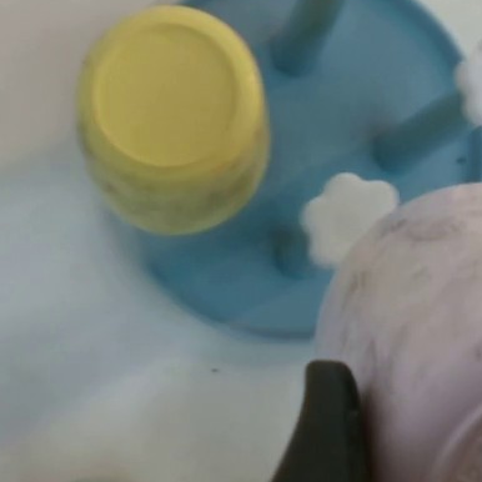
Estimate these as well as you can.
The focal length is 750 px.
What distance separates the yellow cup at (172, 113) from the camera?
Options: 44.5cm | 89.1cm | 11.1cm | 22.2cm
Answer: 22.2cm
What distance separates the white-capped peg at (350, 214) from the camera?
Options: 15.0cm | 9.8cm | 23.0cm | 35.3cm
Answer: 23.0cm
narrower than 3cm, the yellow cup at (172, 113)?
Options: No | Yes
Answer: No
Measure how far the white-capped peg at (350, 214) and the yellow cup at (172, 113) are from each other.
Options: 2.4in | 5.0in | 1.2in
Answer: 2.4in
